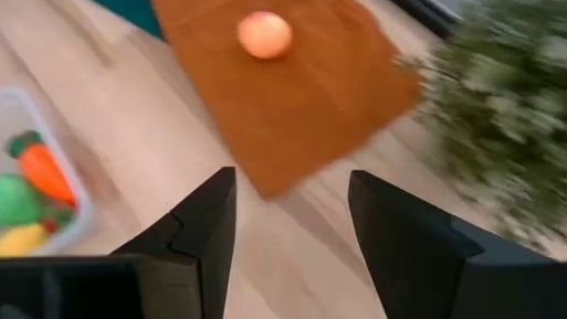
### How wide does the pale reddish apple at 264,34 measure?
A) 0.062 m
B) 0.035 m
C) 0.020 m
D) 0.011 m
A

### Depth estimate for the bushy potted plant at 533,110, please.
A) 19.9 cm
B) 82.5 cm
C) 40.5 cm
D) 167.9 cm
A

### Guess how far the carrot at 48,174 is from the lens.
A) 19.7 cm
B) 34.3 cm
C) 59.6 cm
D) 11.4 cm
B

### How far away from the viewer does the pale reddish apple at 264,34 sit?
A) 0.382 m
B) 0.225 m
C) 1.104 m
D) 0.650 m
A

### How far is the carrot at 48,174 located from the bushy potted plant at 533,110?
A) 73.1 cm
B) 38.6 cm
B

